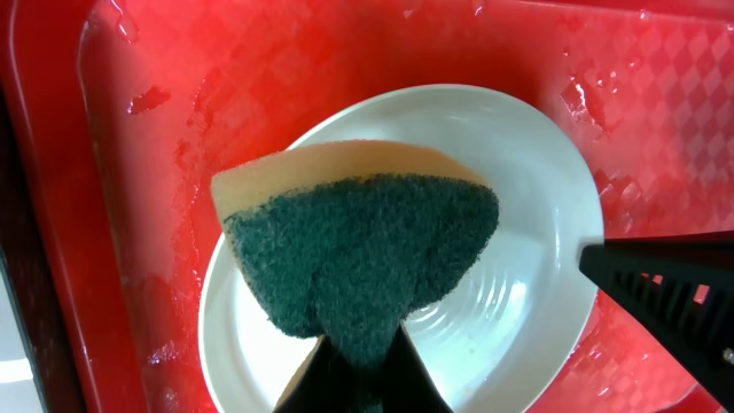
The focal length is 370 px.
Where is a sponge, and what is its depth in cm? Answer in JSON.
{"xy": [360, 218], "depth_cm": 7.2}
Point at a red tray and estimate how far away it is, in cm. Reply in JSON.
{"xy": [202, 78], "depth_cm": 12.7}
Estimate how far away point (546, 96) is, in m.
0.173
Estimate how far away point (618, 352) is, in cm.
24.7
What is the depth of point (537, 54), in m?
0.165
